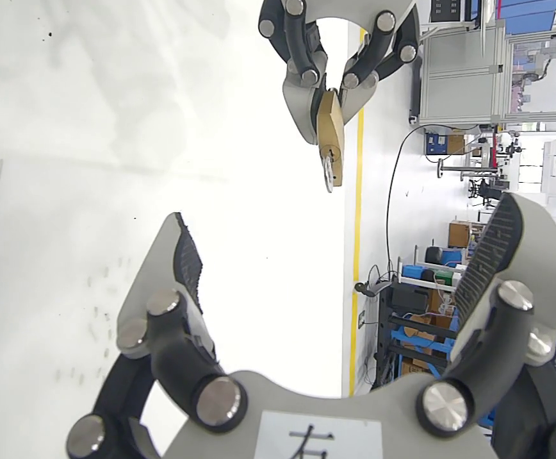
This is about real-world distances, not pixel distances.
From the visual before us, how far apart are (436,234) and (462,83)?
2.56m

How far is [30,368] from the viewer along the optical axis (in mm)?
223

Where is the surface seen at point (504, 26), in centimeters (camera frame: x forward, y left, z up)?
(236.5, -212.6, 190.4)

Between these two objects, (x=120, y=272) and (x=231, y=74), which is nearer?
(x=120, y=272)

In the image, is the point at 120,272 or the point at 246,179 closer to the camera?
the point at 120,272

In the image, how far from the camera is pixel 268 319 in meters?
0.41

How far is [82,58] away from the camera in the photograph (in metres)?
0.21

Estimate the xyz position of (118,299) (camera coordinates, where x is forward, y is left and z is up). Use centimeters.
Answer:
(26.0, 12.5, -5.4)

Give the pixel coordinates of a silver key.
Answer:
(327, 174)

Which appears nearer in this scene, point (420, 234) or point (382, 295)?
point (382, 295)

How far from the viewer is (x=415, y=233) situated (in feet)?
11.70

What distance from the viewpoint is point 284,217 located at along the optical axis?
40.3cm

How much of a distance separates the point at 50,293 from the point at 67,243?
36 millimetres

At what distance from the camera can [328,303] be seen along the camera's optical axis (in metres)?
0.52

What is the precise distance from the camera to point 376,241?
2.62m

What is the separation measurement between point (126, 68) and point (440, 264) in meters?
4.64

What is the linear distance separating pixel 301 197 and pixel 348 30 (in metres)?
0.33

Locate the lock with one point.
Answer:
(329, 125)

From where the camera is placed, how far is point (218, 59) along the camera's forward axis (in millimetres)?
291
